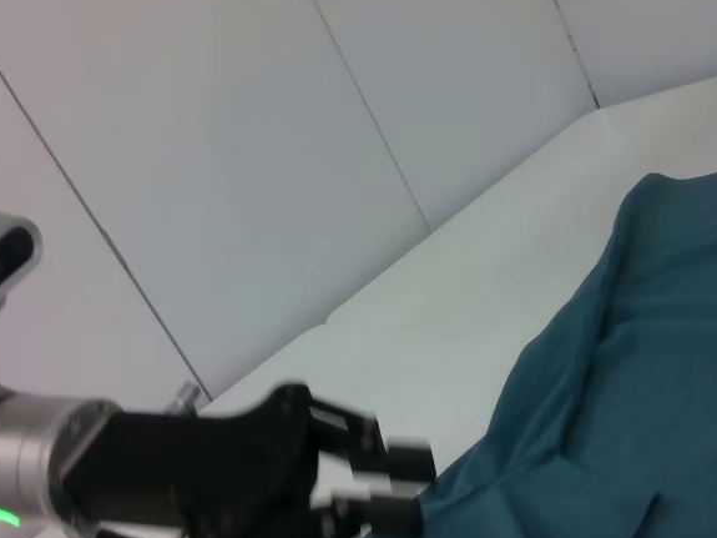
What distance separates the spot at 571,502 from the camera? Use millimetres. approx. 402 mm
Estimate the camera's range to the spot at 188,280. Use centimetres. approx. 88.2 cm
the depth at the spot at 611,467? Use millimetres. approx. 417 mm
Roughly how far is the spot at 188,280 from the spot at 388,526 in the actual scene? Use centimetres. approx. 57.7 cm
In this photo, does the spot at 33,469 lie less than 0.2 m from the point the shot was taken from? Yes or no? no
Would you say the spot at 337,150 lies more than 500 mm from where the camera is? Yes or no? yes
